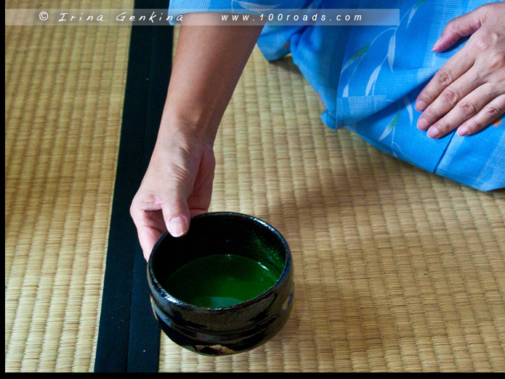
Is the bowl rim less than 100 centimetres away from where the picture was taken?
Yes.
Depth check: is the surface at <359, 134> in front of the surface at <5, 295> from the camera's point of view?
No.
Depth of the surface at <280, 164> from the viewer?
97.4 centimetres.
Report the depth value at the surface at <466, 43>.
88.4 centimetres.
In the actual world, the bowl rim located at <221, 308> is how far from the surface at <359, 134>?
36.9 centimetres.
